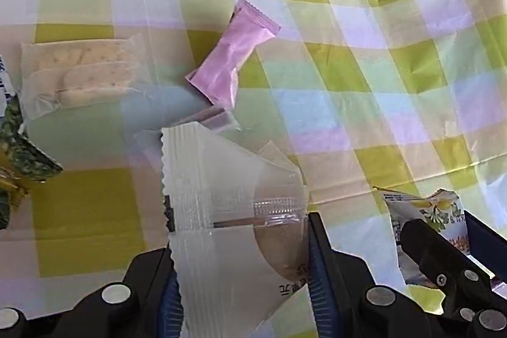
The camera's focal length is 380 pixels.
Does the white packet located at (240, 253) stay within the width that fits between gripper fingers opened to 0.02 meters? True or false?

false

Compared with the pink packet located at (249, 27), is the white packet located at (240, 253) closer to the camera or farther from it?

closer

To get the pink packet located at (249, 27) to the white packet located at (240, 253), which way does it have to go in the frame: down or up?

down

